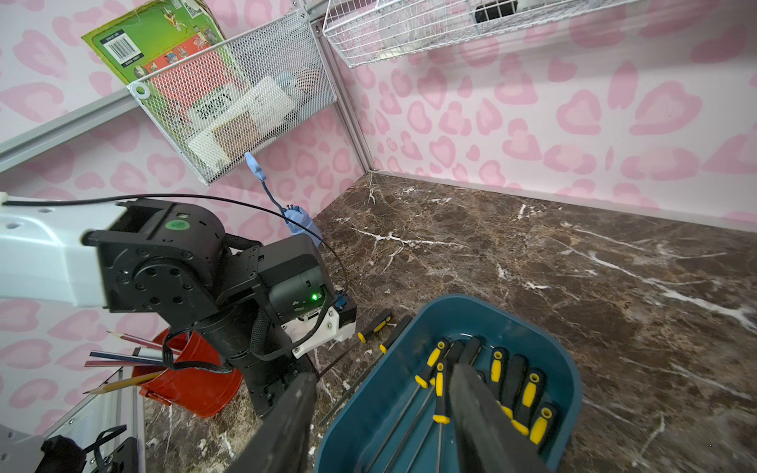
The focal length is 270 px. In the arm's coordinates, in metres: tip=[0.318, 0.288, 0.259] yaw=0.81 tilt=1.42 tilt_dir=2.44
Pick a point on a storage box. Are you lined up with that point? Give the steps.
Storage box: pixel (569, 369)
Where the gripper would land, going straight down: below the picture
Error right in the picture ≈ 0.109 m
Error up in the picture ≈ 0.079 m
Picture right, in the arm's axes = (cos(yaw), sin(yaw)) = (cos(0.81), sin(0.81)) = (0.689, 0.724)
Picture up, in the arm's axes = (-sin(yaw), cos(yaw)) = (-0.724, 0.689)
Move = error right × picture right + error up × picture up = 0.109 × (0.689, 0.724) + 0.079 × (-0.724, 0.689) = (0.018, 0.133) m
Goal = tip + move = (0.318, 0.288) + (0.018, 0.133) = (0.336, 0.421) m
Distance to move = √(0.018² + 0.133²) = 0.134 m
Lined up (within 0.02 m)? 0.134 ≥ 0.02, so no
